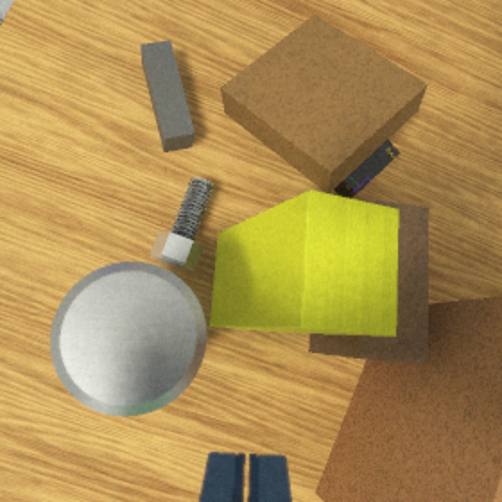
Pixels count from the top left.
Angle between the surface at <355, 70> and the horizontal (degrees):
21
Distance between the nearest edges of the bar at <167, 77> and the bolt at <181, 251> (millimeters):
24
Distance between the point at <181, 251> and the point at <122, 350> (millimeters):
123
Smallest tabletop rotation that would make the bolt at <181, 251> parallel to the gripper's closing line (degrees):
74
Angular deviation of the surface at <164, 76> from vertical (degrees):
90
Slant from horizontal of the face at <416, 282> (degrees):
0
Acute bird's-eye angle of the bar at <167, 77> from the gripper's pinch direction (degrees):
73
